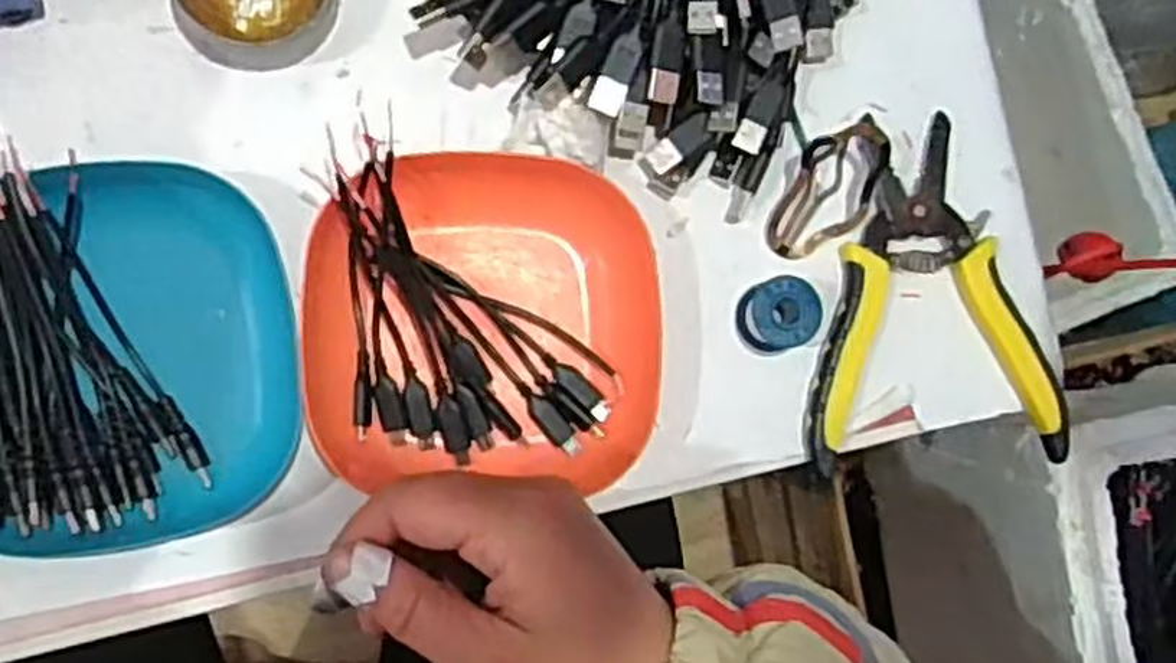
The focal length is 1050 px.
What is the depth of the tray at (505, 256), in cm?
42.7
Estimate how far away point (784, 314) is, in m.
0.438
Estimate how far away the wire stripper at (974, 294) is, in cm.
46.9
